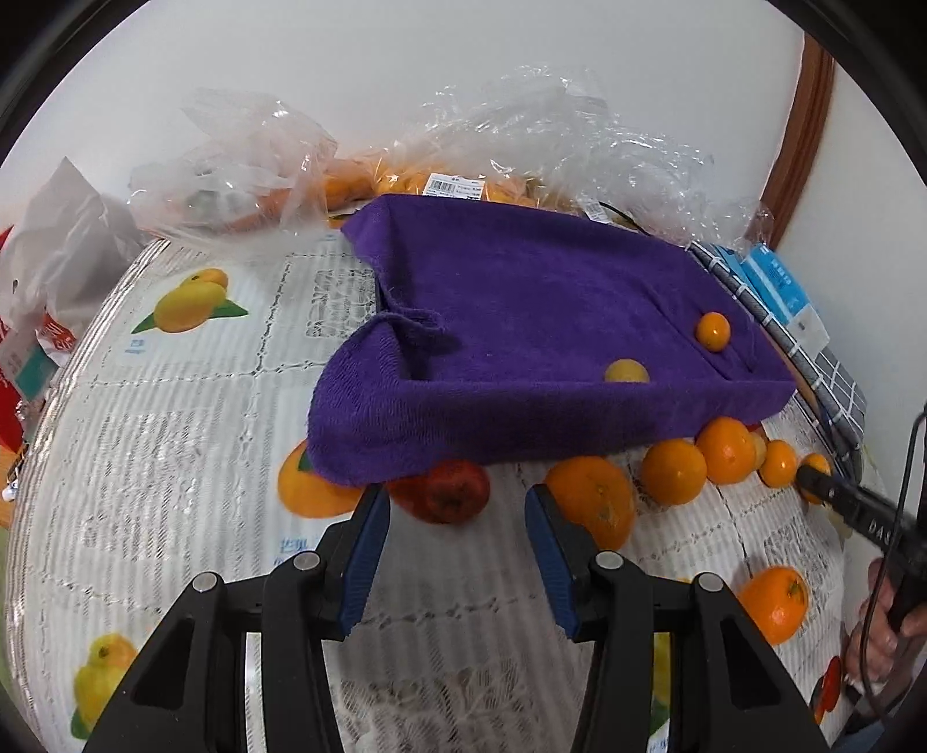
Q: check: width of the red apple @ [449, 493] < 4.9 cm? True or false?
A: true
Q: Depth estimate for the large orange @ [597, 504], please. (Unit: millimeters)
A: 114 mm
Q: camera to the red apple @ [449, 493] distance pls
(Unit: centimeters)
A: 12.6 cm
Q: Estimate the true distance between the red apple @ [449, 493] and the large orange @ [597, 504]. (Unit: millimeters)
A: 53 mm
